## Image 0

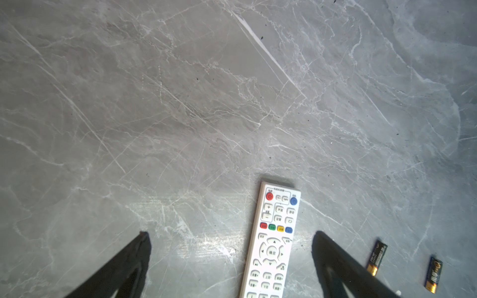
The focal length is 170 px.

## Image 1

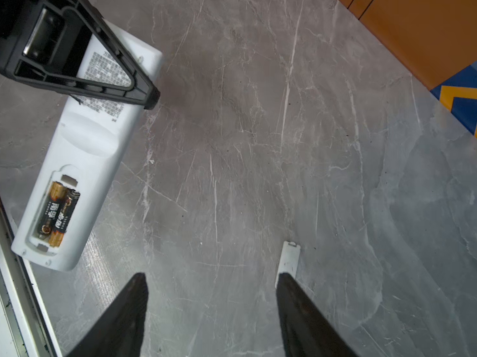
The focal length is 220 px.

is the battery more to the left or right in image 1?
left
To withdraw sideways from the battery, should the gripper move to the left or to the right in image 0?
left
